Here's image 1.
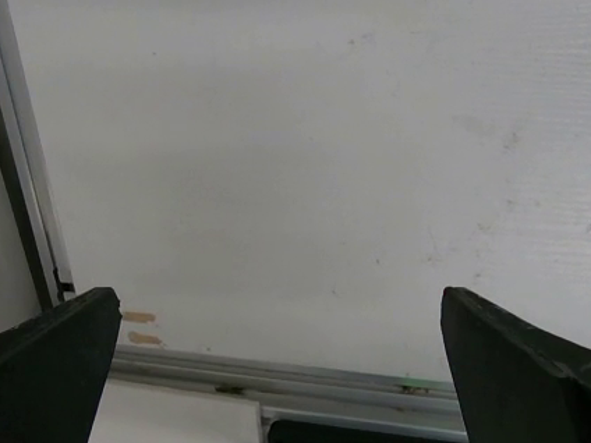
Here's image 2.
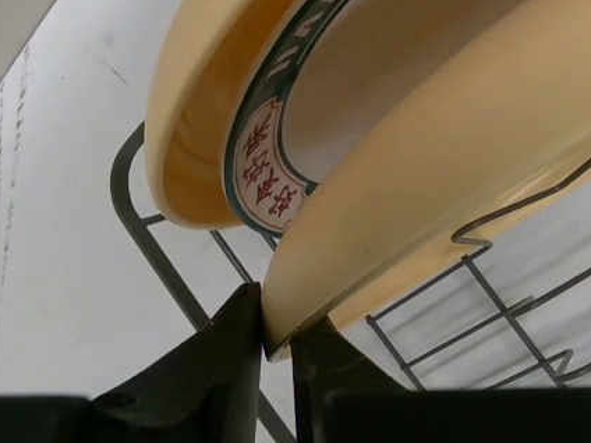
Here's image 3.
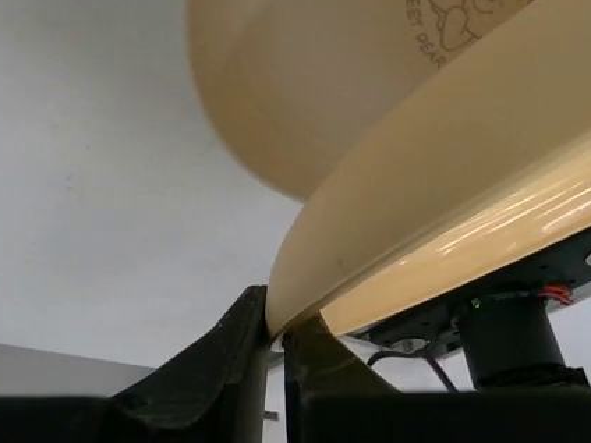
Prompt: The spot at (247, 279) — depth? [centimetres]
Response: About 34.8 cm

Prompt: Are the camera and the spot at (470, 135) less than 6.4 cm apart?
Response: No

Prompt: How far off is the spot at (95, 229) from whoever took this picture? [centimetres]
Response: About 28.3 cm

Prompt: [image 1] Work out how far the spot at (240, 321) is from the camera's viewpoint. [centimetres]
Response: About 36.7 cm

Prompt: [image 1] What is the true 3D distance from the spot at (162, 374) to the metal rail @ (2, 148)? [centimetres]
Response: About 19.4 cm

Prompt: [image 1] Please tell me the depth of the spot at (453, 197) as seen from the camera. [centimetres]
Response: About 30.0 cm

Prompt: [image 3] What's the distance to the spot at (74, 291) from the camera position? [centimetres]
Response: About 33.8 cm

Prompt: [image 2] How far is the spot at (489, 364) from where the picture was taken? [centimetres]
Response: About 29.4 cm

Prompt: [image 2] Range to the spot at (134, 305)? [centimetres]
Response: About 38.6 cm

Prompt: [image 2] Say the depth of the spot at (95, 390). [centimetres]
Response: About 41.8 cm

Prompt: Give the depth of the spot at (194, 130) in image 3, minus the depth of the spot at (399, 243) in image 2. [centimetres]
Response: 13.8 cm

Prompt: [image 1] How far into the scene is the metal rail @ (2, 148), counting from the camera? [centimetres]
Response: About 36.6 cm

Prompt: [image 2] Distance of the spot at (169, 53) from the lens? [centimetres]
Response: About 11.2 cm

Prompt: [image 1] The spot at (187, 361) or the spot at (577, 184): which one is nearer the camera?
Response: The spot at (577, 184)

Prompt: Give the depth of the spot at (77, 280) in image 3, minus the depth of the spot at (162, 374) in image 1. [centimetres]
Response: -7.7 cm

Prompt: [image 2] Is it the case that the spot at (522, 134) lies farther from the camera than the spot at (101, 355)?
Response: No

